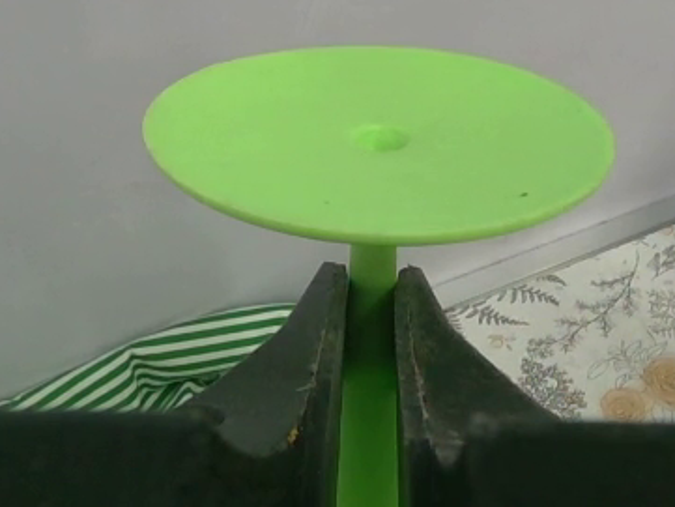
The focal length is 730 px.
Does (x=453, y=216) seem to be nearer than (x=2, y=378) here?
Yes

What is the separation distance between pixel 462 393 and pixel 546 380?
0.418m

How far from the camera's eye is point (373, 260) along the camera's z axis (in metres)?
0.124

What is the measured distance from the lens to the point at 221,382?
3.60 inches

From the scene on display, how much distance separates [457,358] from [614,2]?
39.5 cm

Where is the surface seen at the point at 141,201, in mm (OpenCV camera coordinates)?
(-106, -29, 399)

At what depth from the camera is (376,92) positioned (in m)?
0.131

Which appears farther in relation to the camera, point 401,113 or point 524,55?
point 524,55

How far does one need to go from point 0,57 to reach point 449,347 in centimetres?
28.6

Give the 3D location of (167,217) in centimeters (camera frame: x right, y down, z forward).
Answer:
(-9.5, -2.1, 41.5)

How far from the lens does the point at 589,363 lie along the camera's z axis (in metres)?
0.483

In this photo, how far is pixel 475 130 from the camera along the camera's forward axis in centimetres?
11.6

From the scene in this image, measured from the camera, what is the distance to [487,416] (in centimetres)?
7.8

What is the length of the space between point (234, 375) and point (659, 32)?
45.3 cm

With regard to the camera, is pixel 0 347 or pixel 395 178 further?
pixel 0 347

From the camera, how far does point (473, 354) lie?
9.9 cm

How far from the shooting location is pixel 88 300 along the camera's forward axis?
17.27 inches
